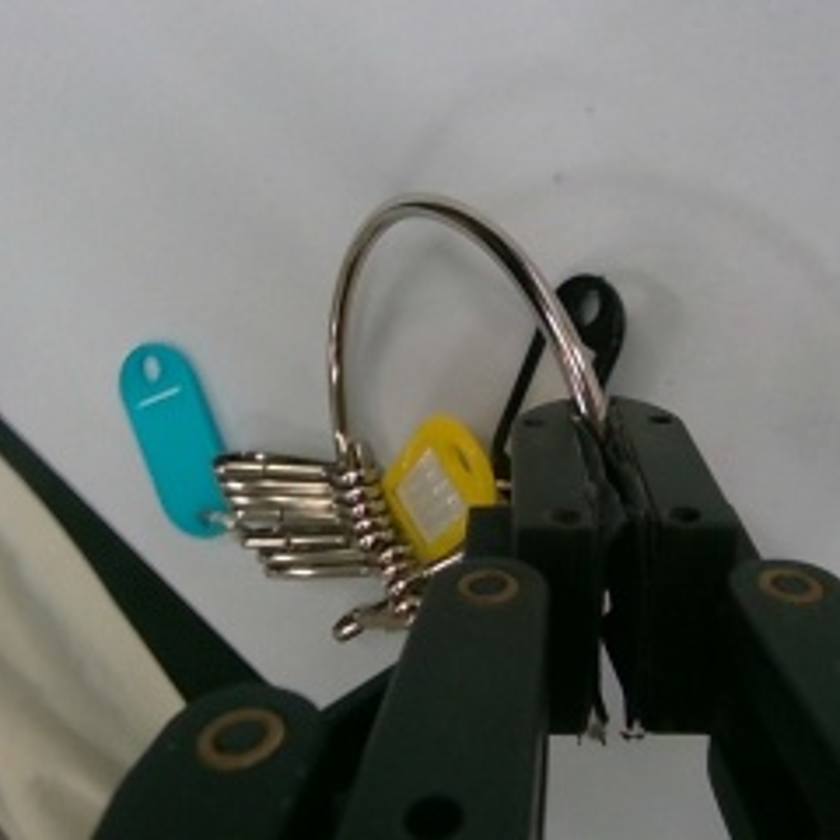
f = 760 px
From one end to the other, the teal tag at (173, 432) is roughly 5cm.
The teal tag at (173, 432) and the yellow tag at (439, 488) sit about 7cm from each other.
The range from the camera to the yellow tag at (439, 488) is 16cm.
